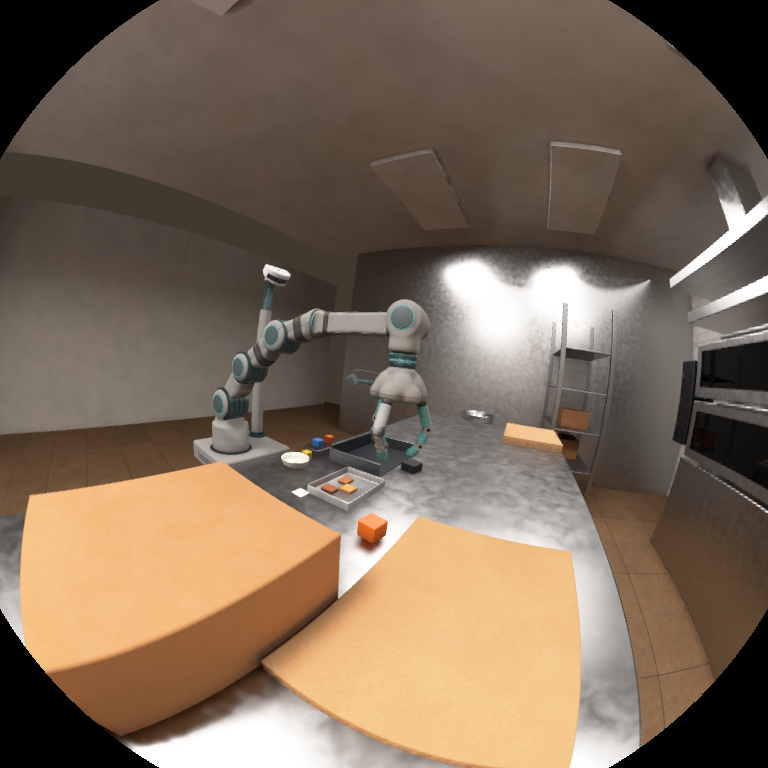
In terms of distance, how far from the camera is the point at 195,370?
385.1 cm

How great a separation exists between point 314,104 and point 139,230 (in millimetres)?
3458

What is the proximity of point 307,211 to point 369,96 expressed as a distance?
205.1cm

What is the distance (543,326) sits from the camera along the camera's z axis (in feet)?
9.962

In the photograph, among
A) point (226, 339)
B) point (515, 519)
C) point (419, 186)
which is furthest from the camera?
point (226, 339)

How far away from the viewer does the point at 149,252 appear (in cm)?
265.8

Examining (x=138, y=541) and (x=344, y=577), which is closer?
(x=138, y=541)

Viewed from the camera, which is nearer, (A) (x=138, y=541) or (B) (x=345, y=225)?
(A) (x=138, y=541)

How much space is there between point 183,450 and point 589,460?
17.030 feet

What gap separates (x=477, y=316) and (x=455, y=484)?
307.8 centimetres

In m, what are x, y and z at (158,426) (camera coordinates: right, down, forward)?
(-3.488, 0.657, 3.084)

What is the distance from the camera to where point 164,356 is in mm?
3293

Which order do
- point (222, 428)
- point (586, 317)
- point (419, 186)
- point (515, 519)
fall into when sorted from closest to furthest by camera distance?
point (515, 519), point (222, 428), point (419, 186), point (586, 317)

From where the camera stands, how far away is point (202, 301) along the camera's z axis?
12.290 ft

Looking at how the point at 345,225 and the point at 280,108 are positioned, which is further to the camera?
the point at 345,225

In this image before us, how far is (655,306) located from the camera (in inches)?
85.51

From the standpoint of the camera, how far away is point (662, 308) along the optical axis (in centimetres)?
211.1

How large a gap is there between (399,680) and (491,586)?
9.42 inches

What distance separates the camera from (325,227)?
133.73 inches

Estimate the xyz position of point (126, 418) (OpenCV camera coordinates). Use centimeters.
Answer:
(-397.7, 53.3, 275.9)

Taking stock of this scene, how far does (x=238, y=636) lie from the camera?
162 mm

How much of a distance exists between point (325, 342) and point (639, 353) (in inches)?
261.08

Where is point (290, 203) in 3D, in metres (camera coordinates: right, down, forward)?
(-1.171, -2.261, 2.692)
